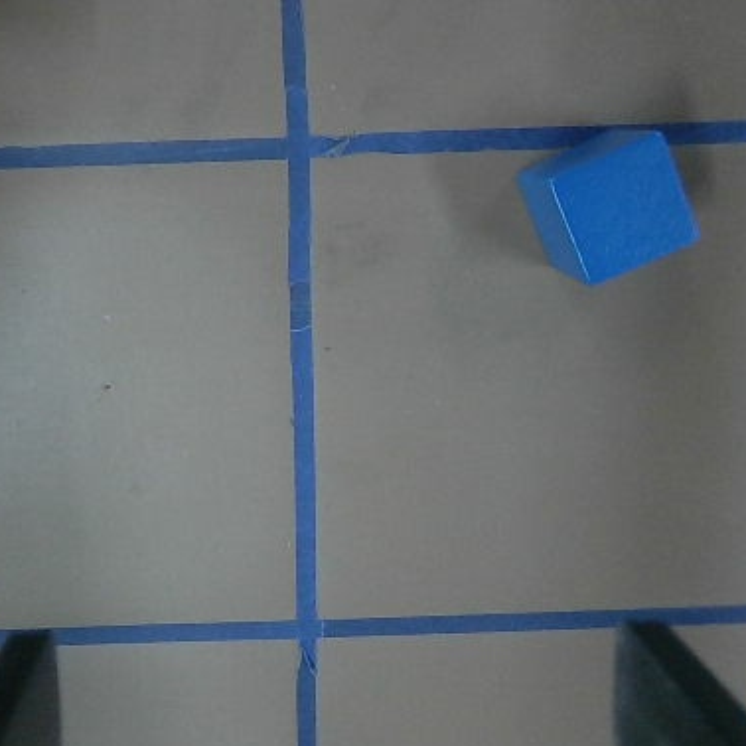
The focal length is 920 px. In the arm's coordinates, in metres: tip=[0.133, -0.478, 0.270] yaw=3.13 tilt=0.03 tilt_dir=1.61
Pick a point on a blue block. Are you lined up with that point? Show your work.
Blue block: at (606, 202)
Spot straight below the gripper: (288, 355)
Error right in the image ≈ 0.127 m
Error up in the image ≈ 0.070 m
Image right, in the arm's axes = (cos(yaw), sin(yaw)) = (cos(3.13), sin(3.13)) = (-1.000, 0.012)
Image up, in the arm's axes = (-sin(yaw), cos(yaw)) = (-0.012, -1.000)
Move = error right · image right + error up · image up = 0.127 · (-1.000, 0.012) + 0.070 · (-0.012, -1.000) = (-0.128, -0.068) m
Target = tip + move = (0.133, -0.478) + (-0.128, -0.068) = (0.005, -0.546) m
Length of the move = √((-0.128)² + (-0.068)²) = 0.145 m
Lined up (within 0.02 m)? 0.145 ≥ 0.02, so no
